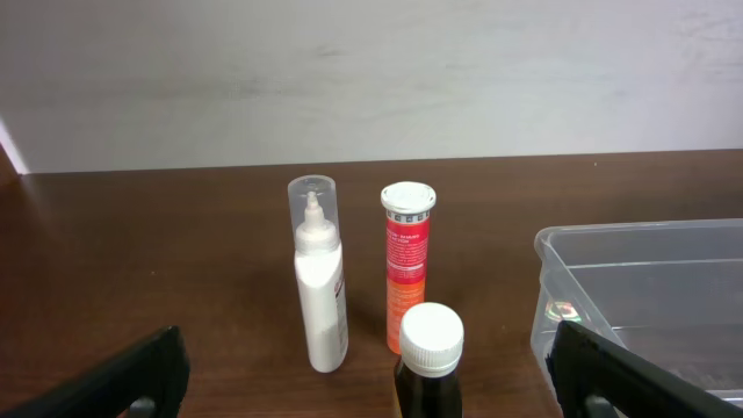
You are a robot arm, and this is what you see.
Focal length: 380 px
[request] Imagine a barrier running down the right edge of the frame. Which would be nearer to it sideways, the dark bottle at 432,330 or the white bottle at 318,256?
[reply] The dark bottle.
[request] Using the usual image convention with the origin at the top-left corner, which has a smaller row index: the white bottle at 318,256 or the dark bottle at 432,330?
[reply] The white bottle.
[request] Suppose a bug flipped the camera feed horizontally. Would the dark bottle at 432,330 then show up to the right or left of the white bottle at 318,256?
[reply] Left.
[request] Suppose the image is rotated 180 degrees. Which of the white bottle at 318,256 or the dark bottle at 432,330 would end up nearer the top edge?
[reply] The dark bottle.
